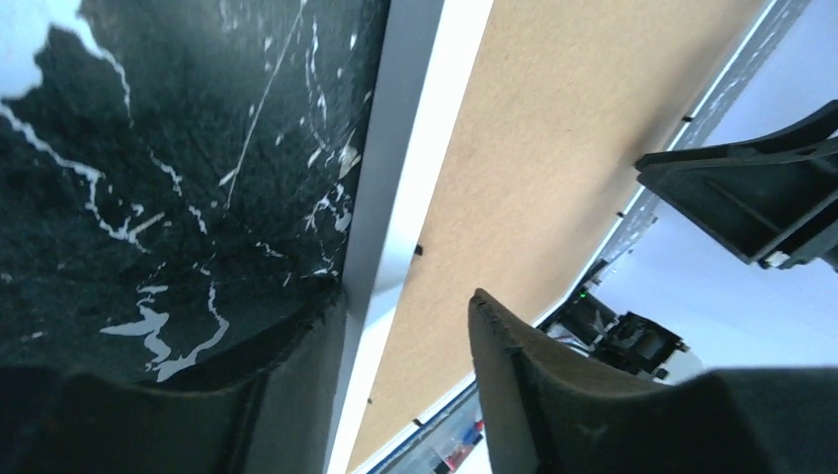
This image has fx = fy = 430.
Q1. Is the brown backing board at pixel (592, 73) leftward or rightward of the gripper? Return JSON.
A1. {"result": "right"}

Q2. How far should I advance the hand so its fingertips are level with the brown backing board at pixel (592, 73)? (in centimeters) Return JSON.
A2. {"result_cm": 8.3}

